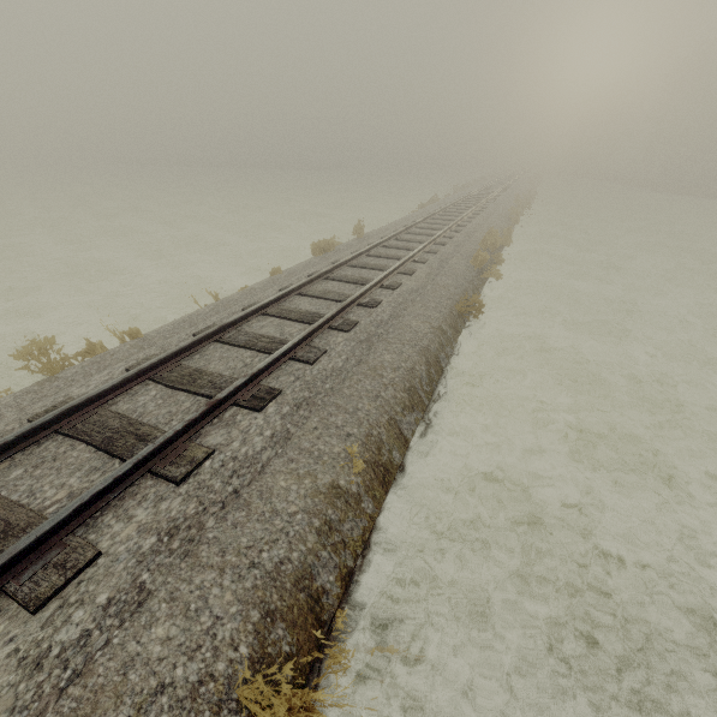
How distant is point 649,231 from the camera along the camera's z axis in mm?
24888

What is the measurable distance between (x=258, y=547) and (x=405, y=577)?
6.01 feet

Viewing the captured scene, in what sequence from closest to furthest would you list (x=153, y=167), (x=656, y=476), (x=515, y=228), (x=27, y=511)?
1. (x=27, y=511)
2. (x=656, y=476)
3. (x=515, y=228)
4. (x=153, y=167)

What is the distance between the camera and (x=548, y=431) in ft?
22.9

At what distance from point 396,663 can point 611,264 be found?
19.2 m

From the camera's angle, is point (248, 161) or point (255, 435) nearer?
point (255, 435)

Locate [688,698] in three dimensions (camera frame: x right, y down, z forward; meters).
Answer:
(3.00, 3.09, 3.44)

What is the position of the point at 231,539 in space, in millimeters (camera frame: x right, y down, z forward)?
(-1211, 1728, 3603)

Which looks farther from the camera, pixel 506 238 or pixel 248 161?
pixel 248 161

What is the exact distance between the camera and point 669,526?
5.17m

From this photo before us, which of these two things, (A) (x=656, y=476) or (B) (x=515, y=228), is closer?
(A) (x=656, y=476)

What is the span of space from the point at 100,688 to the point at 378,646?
2185mm

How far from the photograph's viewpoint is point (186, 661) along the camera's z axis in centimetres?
273

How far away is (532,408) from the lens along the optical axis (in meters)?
7.58

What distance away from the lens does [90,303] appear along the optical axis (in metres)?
11.8

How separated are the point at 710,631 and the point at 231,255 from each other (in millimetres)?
18110

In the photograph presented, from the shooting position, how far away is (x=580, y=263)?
17630 millimetres

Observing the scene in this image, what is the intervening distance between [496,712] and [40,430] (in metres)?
5.58

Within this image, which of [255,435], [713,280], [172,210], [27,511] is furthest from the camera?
[172,210]
